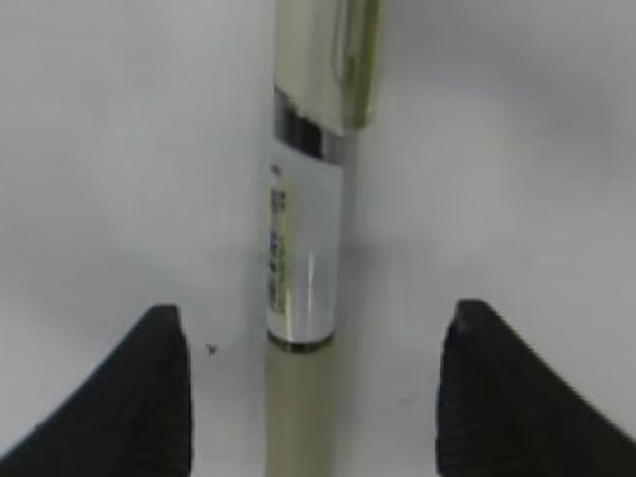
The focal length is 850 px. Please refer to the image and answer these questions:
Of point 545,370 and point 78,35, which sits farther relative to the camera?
point 78,35

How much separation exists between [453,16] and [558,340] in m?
0.061

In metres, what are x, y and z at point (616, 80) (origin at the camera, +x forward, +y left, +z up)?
(0.134, -0.047, 0.025)

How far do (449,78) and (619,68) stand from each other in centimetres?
2.7

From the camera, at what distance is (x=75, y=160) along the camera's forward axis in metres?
0.140

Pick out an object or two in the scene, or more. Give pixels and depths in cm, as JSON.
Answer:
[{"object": "olive pen", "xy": [314, 217], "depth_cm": 13.4}]

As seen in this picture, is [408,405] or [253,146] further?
[408,405]

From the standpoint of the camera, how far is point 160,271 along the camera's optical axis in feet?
0.488

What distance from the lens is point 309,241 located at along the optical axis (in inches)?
5.33

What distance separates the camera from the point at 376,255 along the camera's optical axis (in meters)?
0.147

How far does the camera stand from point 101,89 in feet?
0.444

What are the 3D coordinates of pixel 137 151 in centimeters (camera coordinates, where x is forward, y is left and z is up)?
(14.0, 3.0, 1.4)

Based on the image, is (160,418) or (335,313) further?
(335,313)

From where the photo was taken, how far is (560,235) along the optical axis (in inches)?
5.70

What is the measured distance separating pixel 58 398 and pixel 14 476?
0.271ft

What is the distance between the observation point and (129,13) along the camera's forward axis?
0.130 meters

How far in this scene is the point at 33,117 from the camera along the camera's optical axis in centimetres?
13.7

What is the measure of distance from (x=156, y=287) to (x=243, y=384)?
2.4 centimetres
